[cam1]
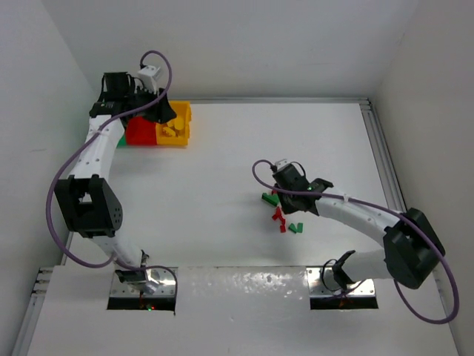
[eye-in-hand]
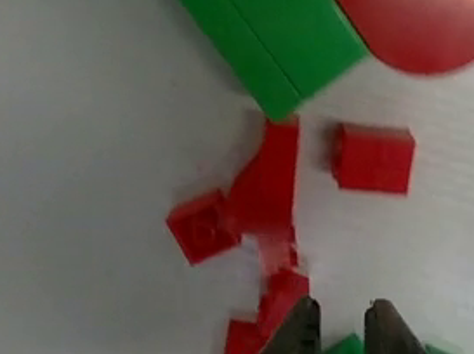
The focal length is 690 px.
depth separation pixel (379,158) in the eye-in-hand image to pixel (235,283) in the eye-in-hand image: 1.2 inches.
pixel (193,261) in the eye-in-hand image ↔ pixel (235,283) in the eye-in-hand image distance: 0.8 inches.
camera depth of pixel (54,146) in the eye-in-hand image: 8.0 inches.
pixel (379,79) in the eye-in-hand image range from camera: 7.4 inches.
